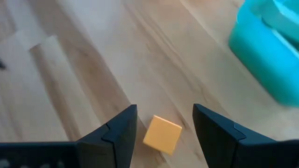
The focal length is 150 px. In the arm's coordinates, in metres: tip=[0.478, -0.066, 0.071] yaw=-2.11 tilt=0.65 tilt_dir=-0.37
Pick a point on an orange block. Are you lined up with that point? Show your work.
Orange block: pixel (161, 135)
Where the gripper would land if it went straight down: (169, 117)
Gap right in the image: about -0.007 m
Gap up in the image: about -0.019 m
Image right, in the arm's axes = (cos(yaw), sin(yaw)) = (cos(-2.11), sin(-2.11)) = (-0.513, -0.858)
Image up, in the arm's axes = (-sin(yaw), cos(yaw)) = (0.858, -0.513)
Move = gap right * image right + gap up * image up = -0.007 * (-0.513, -0.858) + (-0.019) * (0.858, -0.513) = (-0.013, 0.016) m
New position = tip + move = (0.478, -0.066) + (-0.013, 0.016) = (0.465, -0.050) m
Length of the move = sqrt((-0.013)^2 + 0.016^2) = 0.021 m
Lined up (within 0.02 m)? 0.021 >= 0.02, so no
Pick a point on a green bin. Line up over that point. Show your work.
Green bin: pixel (268, 60)
Where the gripper would land if it went straight down: (169, 117)
Gap right in the image: about 0.099 m
Gap up in the image: about 0.051 m
Image right, in the arm's axes = (cos(yaw), sin(yaw)) = (cos(-2.11), sin(-2.11)) = (-0.513, -0.858)
Image up, in the arm's axes = (-sin(yaw), cos(yaw)) = (0.858, -0.513)
Move = gap right * image right + gap up * image up = 0.099 * (-0.513, -0.858) + 0.051 * (0.858, -0.513) = (-0.007, -0.111) m
New position = tip + move = (0.478, -0.066) + (-0.007, -0.111) = (0.471, -0.177) m
Length of the move = sqrt((-0.007)^2 + (-0.111)^2) = 0.111 m
Lined up to begin with (within 0.02 m)? 0.111 >= 0.02, so no
